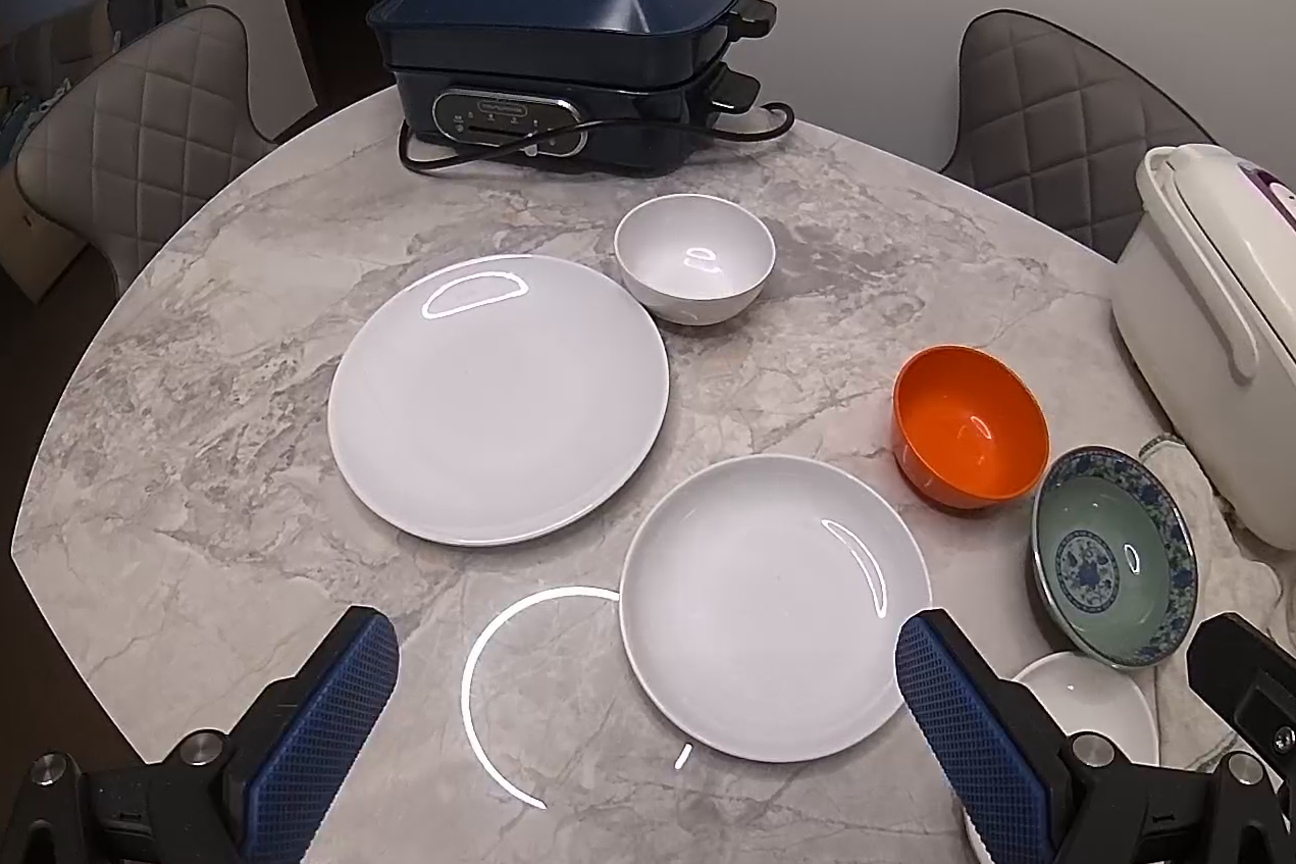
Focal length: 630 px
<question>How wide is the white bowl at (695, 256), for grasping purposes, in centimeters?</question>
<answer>11.0 centimeters, roughly.</answer>
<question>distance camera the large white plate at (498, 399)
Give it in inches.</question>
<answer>Roughly 16.0 inches.</answer>
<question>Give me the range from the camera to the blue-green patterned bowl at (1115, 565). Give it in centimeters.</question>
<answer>Approximately 33.8 centimeters.</answer>
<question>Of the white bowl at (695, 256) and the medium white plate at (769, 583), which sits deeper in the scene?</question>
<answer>The white bowl is further away.</answer>
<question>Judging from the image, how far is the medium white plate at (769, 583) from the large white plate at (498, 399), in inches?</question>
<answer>That's roughly 8.2 inches.</answer>
